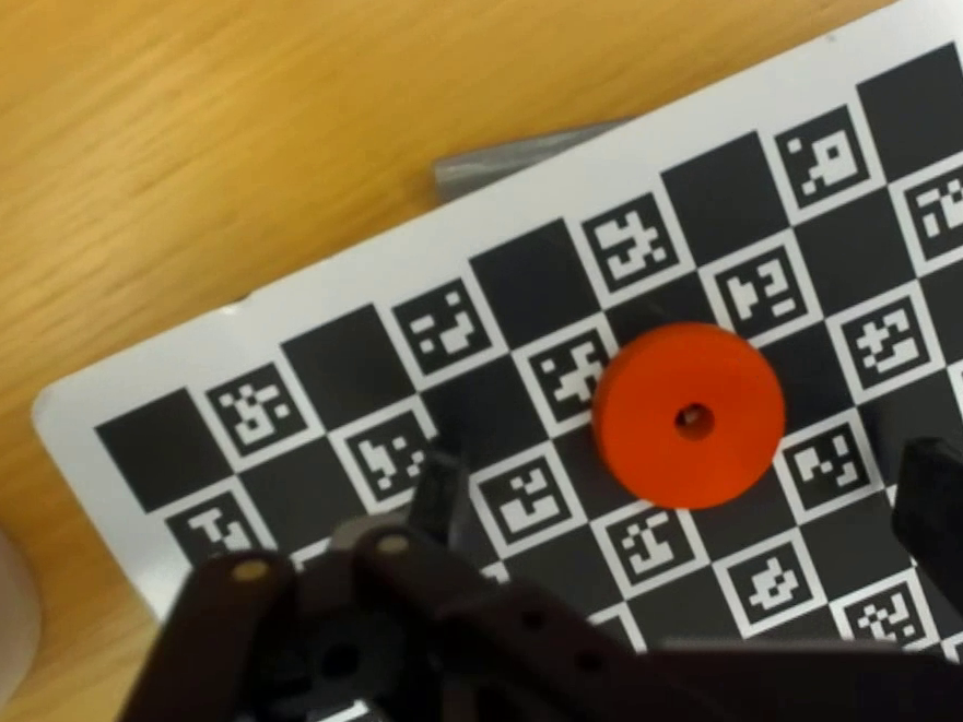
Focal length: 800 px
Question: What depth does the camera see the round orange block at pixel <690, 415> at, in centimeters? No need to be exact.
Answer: Approx. 16 cm

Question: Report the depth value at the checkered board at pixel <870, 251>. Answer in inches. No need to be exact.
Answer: Approx. 6 in

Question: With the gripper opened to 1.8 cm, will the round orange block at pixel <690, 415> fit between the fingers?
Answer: No

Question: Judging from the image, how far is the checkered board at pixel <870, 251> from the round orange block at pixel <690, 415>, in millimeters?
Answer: Approx. 48 mm

